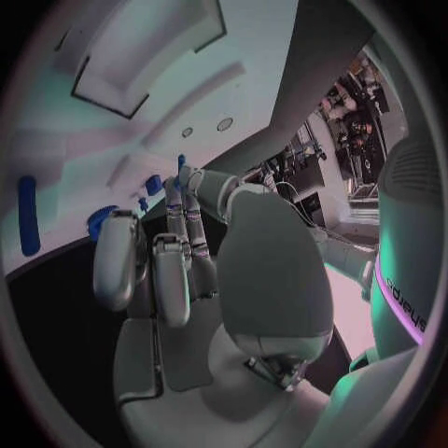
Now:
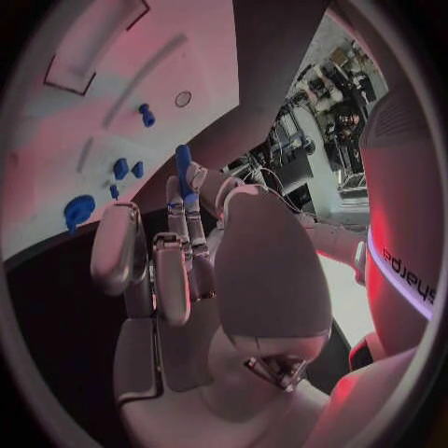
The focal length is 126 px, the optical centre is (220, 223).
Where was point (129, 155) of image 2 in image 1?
[163, 172]
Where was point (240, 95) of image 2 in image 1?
[271, 118]
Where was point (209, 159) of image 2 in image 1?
[228, 169]
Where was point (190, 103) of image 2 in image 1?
[230, 127]
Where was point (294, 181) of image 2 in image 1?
[305, 189]
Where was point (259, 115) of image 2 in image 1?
[283, 132]
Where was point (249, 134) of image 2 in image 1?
[269, 148]
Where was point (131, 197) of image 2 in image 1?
[153, 205]
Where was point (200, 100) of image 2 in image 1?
[237, 124]
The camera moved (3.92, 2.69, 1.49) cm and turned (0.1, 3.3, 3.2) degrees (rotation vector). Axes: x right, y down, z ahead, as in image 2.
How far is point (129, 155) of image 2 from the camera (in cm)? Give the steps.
Same point in image 1: (163, 172)
Lens distortion: too large to triangulate
Depth ≈ 15.0 cm
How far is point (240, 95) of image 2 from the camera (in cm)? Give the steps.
Same point in image 1: (271, 118)
Lens distortion: too large to triangulate
Depth ≈ 18.5 cm
